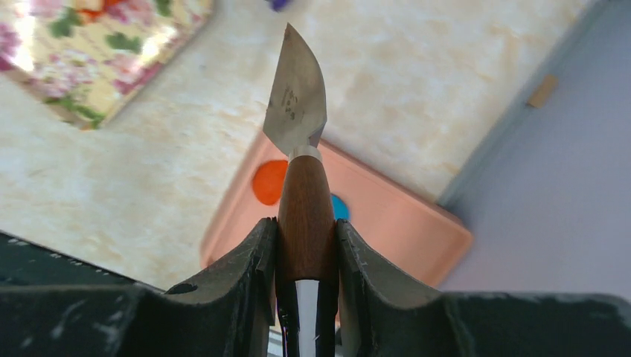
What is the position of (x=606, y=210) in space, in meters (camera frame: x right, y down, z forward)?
(0.321, 0.032, 0.351)

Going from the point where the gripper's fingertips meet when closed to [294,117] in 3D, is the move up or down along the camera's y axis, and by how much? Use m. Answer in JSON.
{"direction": "up", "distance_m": 0.066}

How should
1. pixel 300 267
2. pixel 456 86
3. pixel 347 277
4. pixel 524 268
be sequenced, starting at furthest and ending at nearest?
pixel 456 86 > pixel 524 268 > pixel 300 267 > pixel 347 277

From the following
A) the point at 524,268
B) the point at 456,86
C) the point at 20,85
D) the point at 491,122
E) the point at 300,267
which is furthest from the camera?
the point at 491,122

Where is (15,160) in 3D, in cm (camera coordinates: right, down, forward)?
(-34.8, -2.4, 36.8)

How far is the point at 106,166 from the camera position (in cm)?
38.8

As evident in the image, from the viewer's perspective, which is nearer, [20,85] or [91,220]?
[20,85]

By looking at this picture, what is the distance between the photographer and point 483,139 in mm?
471

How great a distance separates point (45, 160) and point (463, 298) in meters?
0.48

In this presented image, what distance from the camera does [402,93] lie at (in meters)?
0.42

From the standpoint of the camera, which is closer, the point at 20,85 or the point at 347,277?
the point at 347,277

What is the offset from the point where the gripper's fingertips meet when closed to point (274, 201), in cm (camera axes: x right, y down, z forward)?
(-5.0, 0.6, 27.3)

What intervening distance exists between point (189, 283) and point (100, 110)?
14.67 inches

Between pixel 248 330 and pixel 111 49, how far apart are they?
0.38 metres

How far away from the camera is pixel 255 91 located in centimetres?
39.0

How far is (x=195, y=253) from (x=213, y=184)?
10.8 centimetres

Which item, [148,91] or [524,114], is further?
[524,114]

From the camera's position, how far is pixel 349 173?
43.2 centimetres

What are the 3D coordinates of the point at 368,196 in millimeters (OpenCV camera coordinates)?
(74, 22, 450)

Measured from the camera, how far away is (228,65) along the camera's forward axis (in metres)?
0.37

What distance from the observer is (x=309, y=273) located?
0.366 ft

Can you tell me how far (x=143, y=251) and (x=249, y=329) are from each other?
1.418ft

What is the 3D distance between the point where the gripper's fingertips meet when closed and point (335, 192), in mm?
290

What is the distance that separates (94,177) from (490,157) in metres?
0.55

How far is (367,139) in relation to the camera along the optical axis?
0.44m

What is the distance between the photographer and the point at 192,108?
1.258 feet

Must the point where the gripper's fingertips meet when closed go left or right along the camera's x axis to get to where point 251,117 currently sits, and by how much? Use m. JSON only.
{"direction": "left", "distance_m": 0.075}
